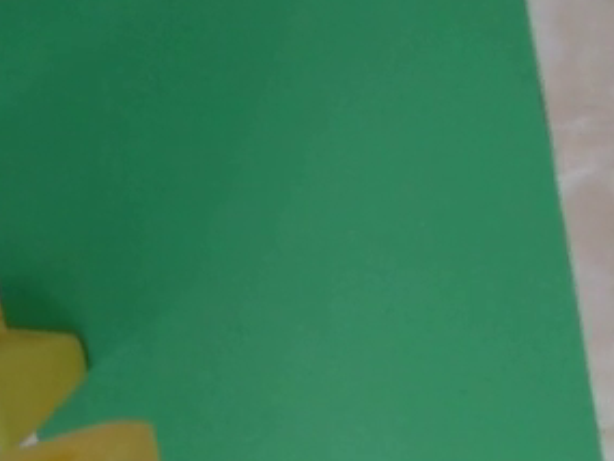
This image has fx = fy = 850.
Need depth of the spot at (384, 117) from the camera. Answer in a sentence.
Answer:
The distance from the camera to the spot at (384, 117) comes out to 25.5 centimetres.
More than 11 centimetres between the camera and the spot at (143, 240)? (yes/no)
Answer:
Yes.
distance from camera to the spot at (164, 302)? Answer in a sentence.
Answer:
The camera sees the spot at (164, 302) at a depth of 25.8 centimetres.
